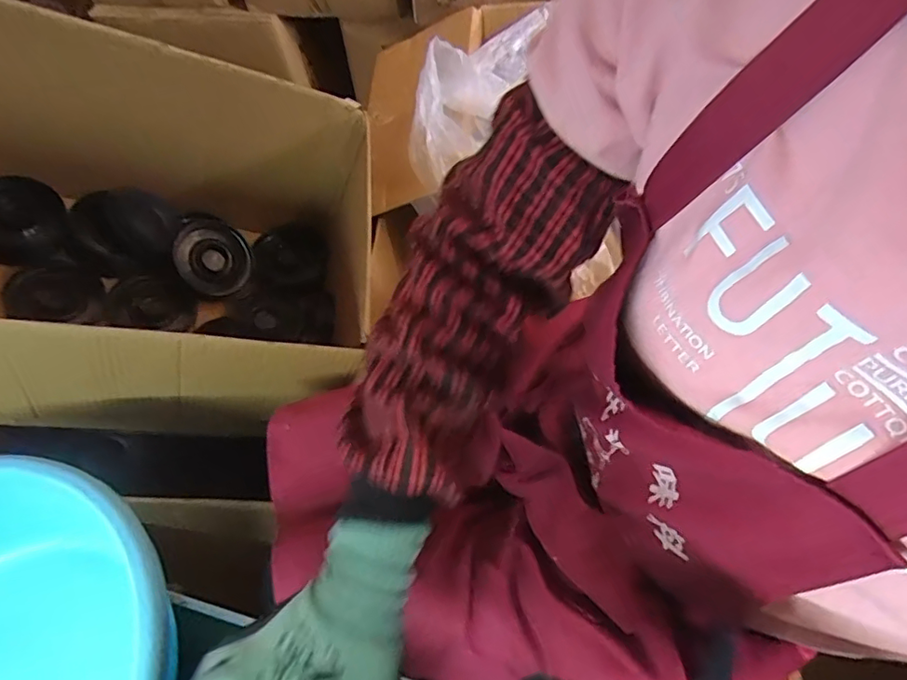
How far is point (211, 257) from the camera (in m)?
0.911
